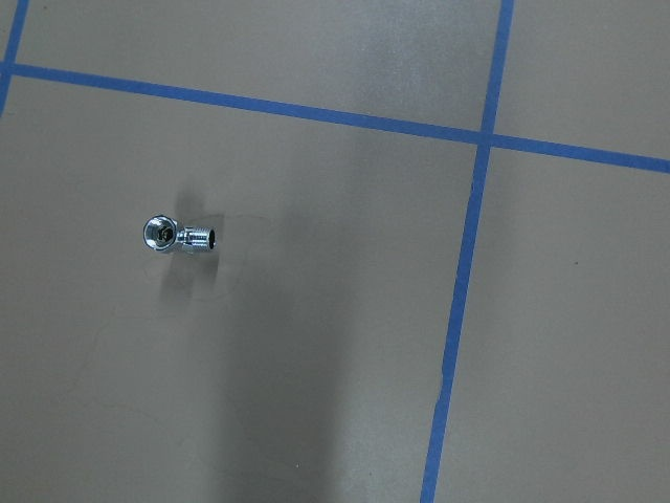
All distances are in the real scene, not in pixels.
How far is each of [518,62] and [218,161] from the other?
25.2 centimetres

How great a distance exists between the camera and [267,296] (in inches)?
14.99

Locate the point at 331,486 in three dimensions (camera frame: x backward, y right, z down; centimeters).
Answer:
(-36.7, -0.3, 18.0)

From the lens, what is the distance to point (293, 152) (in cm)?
38.8

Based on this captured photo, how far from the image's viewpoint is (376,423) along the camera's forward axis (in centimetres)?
36.8

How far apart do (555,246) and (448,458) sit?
180 mm

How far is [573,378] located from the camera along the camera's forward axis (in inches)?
14.27

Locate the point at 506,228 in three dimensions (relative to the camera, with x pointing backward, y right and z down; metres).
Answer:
(-0.374, 0.132, -0.016)

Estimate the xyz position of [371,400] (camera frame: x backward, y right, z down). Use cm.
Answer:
(-37.0, 2.7, 11.6)

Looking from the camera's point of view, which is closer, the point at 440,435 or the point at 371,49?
the point at 440,435

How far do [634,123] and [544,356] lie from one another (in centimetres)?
19.4

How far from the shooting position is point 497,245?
1.224 feet

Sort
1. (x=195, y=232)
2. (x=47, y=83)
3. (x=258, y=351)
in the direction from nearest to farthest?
(x=195, y=232) → (x=258, y=351) → (x=47, y=83)

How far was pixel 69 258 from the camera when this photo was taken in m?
0.392

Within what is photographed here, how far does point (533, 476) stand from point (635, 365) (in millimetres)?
113

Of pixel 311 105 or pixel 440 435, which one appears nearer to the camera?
pixel 440 435

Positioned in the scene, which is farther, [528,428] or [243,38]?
[243,38]

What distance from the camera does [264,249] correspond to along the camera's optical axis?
38.4cm

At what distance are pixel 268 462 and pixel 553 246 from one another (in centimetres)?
27.4

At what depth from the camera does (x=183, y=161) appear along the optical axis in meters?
0.393

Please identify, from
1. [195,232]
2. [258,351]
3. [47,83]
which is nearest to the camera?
[195,232]

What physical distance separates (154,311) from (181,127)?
15.1cm

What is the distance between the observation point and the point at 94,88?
0.402m
